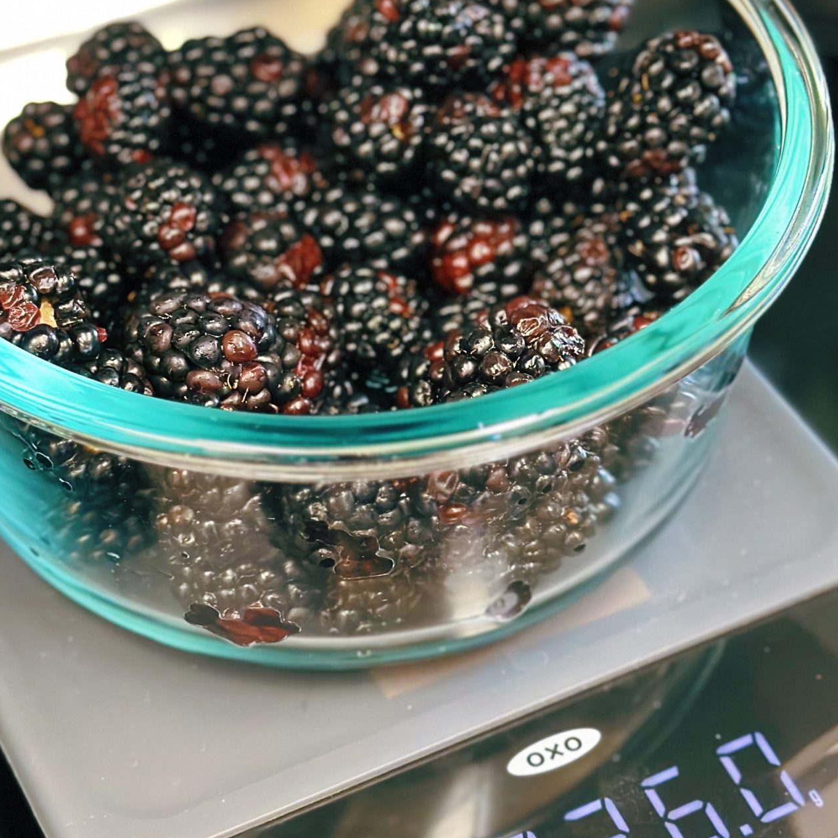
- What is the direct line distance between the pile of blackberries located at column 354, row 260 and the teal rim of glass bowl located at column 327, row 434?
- 8.4 cm
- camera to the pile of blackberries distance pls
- 43.6 cm
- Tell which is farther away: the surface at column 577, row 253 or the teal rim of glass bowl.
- The surface at column 577, row 253
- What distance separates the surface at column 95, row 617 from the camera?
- 42.6 cm
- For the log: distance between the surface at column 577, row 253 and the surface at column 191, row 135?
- 8.6 cm
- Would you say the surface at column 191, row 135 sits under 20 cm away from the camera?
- No
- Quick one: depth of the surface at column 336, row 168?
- 44.8 cm
